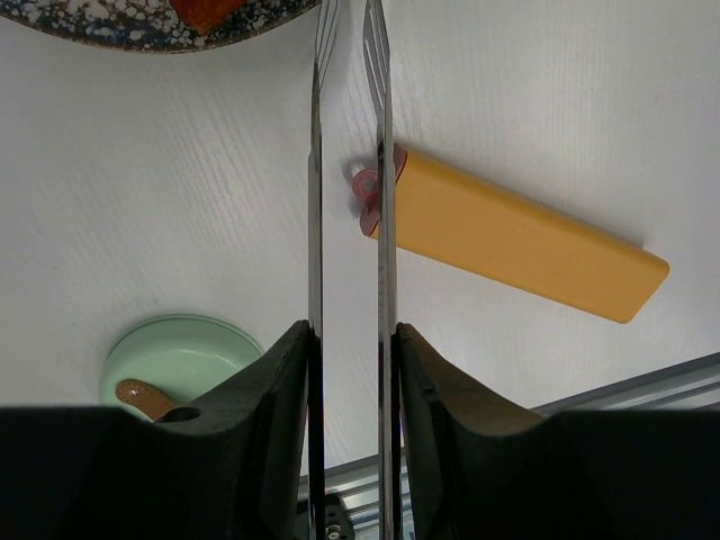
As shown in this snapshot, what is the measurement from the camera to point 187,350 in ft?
0.872

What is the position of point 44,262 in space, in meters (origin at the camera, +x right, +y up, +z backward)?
(-0.180, 0.006, -0.246)

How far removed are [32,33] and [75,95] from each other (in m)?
0.027

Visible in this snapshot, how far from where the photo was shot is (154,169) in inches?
9.04

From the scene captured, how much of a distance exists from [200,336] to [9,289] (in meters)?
0.110

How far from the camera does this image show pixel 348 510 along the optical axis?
40.4 centimetres

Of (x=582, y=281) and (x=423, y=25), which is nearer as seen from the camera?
(x=423, y=25)

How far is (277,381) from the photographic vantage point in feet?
0.299

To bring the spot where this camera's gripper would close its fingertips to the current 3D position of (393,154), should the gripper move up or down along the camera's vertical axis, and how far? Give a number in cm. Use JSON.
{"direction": "up", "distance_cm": 8.3}

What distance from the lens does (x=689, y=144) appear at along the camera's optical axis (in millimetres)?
269

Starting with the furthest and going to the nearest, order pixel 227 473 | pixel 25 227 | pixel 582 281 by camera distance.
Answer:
pixel 582 281 > pixel 25 227 > pixel 227 473

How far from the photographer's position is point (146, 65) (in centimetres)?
20.6

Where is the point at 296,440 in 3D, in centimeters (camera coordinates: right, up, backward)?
(-1.7, -4.2, -11.2)

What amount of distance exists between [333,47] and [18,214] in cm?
18.7

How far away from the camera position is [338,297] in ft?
0.938

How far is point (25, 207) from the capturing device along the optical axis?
0.753 feet

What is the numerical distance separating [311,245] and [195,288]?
0.251 ft

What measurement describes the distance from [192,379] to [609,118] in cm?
29.6

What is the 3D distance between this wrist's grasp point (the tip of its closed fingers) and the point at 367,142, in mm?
128

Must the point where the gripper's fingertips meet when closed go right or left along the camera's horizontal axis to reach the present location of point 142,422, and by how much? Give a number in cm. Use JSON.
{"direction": "left", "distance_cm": 1.8}

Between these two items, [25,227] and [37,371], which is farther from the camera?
[37,371]

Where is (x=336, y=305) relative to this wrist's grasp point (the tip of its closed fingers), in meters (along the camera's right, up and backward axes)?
(-0.014, -0.001, -0.140)

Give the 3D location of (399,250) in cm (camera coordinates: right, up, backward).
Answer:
(2.4, 1.5, -27.5)

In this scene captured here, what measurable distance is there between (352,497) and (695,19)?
419mm

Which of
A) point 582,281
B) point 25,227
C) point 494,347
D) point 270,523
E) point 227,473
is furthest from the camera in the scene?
point 494,347

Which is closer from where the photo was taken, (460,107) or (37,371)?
(460,107)

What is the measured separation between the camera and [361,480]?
0.384 meters
